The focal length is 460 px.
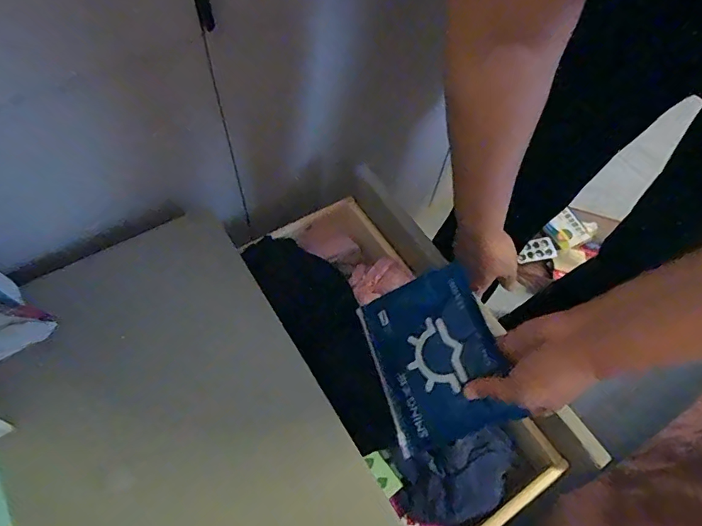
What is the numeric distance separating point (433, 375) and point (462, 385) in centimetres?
2.9

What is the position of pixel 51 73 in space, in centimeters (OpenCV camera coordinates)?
(-24.8, -15.7, 37.7)

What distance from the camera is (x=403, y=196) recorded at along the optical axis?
86.0 cm

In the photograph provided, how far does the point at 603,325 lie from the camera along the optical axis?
0.35 metres

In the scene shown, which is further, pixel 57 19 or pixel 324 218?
pixel 324 218

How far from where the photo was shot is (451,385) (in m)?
0.42

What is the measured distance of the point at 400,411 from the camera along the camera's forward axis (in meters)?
0.44

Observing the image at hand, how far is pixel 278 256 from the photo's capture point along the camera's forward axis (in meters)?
0.61

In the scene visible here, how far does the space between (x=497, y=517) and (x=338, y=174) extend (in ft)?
1.61

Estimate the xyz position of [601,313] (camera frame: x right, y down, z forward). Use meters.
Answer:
(0.195, 0.039, 0.355)

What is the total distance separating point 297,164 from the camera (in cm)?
63.0

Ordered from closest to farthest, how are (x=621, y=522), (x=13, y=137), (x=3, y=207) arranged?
(x=13, y=137) < (x=3, y=207) < (x=621, y=522)

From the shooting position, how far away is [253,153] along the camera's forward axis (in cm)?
57.2

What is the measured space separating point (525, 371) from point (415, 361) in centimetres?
10.3

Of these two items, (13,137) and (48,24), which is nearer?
(48,24)

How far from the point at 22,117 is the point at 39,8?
0.344 feet

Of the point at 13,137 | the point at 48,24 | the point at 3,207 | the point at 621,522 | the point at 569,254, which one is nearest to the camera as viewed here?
the point at 48,24

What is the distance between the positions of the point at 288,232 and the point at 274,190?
72 millimetres

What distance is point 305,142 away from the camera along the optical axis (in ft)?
2.00

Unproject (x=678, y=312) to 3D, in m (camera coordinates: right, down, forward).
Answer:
(0.233, 0.035, 0.324)

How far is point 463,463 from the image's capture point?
0.48 meters

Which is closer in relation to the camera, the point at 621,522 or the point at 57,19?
the point at 57,19

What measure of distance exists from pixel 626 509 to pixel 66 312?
0.67m
